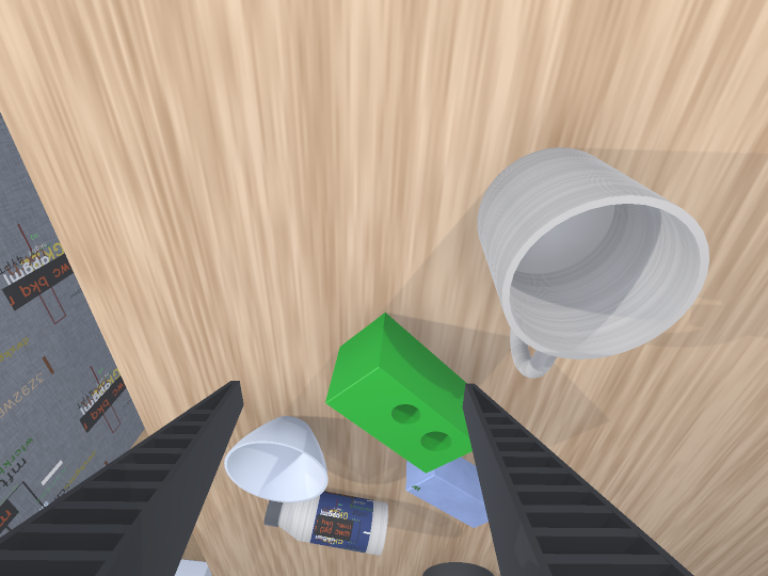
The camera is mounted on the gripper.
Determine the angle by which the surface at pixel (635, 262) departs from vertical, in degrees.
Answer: 0 degrees.
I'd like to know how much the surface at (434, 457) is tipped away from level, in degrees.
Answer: 0 degrees.
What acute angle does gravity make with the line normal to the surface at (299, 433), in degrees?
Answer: 61 degrees.
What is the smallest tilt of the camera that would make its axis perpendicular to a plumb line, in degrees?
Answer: 57 degrees.
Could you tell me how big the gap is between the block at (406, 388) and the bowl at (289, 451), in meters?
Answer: 0.066 m.
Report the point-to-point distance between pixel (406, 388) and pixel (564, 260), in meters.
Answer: 0.122 m.
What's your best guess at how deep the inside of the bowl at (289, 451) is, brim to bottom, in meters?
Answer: 0.040 m.
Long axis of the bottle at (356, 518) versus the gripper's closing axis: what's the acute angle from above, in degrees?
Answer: 11 degrees.
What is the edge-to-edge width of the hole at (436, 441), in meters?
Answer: 0.021 m.
